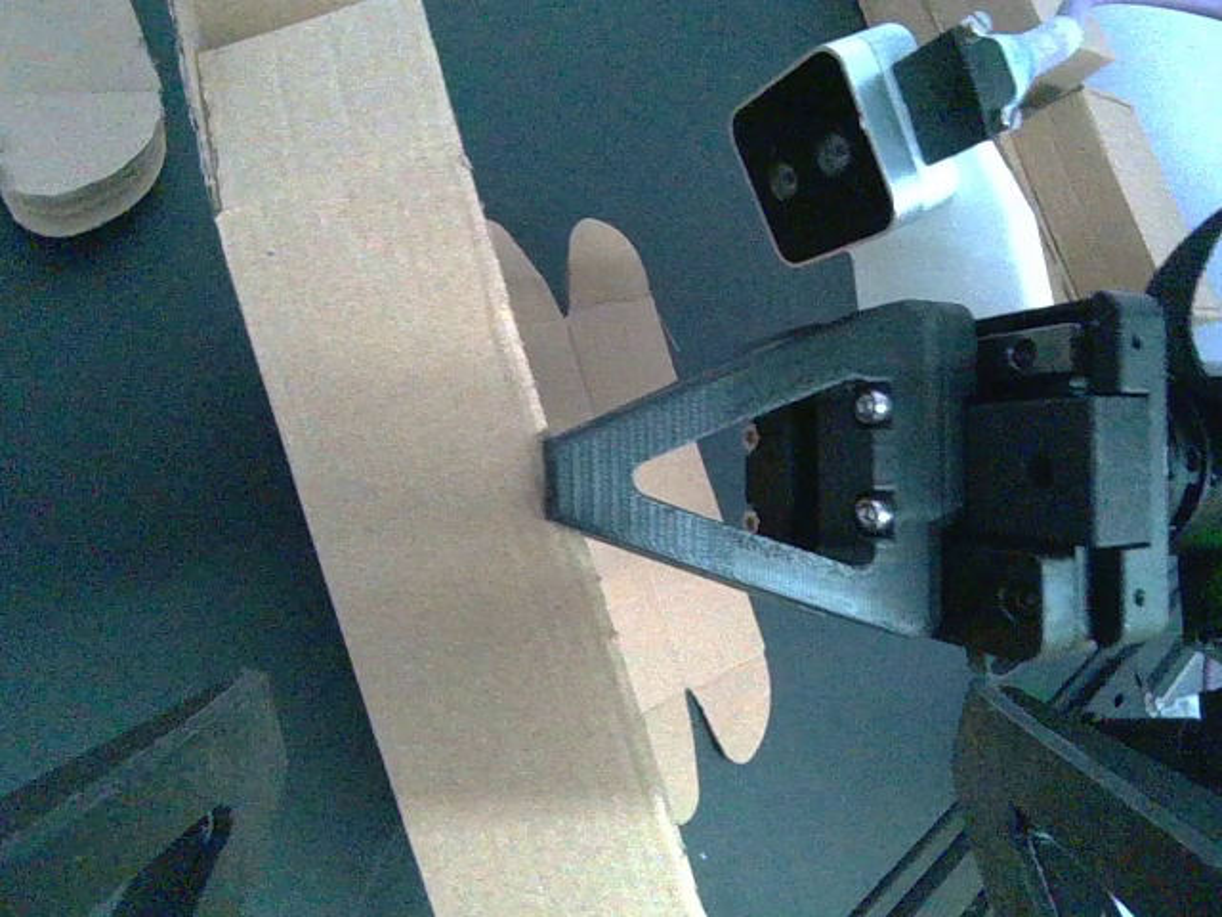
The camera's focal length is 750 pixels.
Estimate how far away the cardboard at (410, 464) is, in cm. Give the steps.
Physical span ≈ 4.8 cm
Edges: (300, 499), (544, 423)
Span in the image = √((544 − 300)² + (499 − 423)²) = 256 px
Distance = focal length × physical span / span in the image = 750 × 4.8 / 256 = 14.1 cm
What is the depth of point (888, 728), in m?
0.391
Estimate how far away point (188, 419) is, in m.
0.254
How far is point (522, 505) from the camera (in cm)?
13.7
